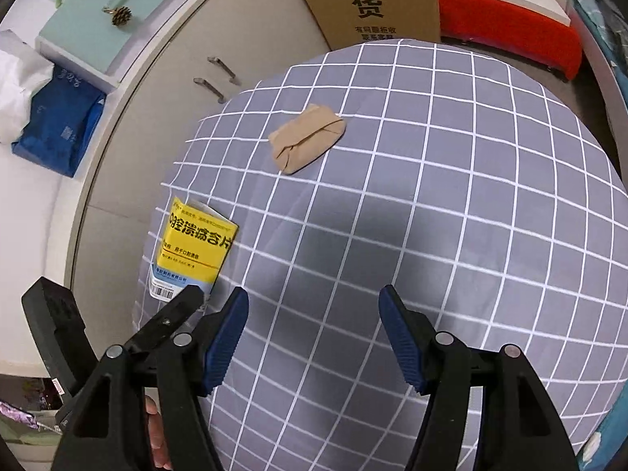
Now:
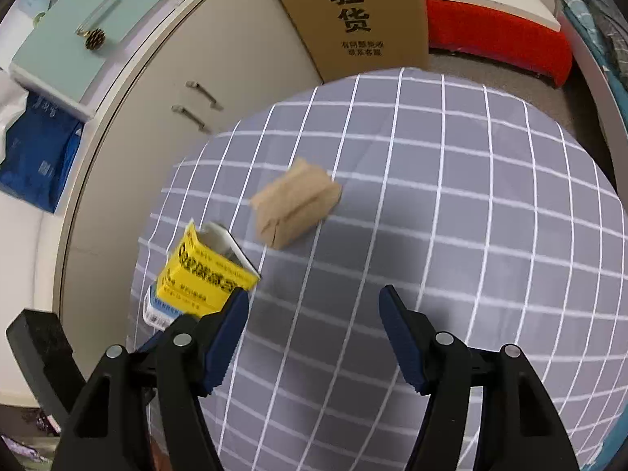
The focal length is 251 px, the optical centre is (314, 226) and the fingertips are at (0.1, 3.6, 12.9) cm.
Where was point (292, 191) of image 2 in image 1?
[305, 124]
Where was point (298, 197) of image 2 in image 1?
[309, 128]
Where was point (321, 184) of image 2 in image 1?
[329, 119]
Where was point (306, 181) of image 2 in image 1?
[317, 117]
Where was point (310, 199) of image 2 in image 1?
[320, 129]
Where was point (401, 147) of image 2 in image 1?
[397, 95]
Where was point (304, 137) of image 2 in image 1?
[316, 89]
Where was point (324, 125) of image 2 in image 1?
[333, 82]
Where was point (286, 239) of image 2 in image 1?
[298, 162]
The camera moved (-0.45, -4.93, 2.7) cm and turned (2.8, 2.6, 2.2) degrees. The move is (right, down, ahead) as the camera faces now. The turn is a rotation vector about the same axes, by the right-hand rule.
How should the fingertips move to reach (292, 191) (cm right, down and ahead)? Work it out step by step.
In image 1: (305, 124)
Lens distortion: too large to triangulate
Depth by eye ~ 16.8 cm
Right of the camera = (x - centre x) * depth / focal length = (292 - 314) * 16.8 / 251 = -1.5 cm
Down from the camera = (y - centre y) * depth / focal length = (191 - 226) * 16.8 / 251 = -2.3 cm
From the fingertips = (right, down, depth) - fingertips = (-1.5, -2.3, 16.8) - (0.1, 3.6, 12.9) = (-1.6, -5.9, 3.9) cm
Would closing now pinch that exact spot? no
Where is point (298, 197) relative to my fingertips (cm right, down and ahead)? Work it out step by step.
In image 1: (309, 128)
Lens distortion: too large to triangulate
Depth by eye ~ 16.6 cm
Right of the camera = (x - centre x) * depth / focal length = (298 - 314) * 16.6 / 251 = -1.1 cm
Down from the camera = (y - centre y) * depth / focal length = (197 - 226) * 16.6 / 251 = -1.9 cm
From the fingertips = (right, down, depth) - fingertips = (-1.1, -1.9, 16.6) - (0.1, 3.6, 12.9) = (-1.2, -5.5, 3.7) cm
Would closing now pinch that exact spot? no
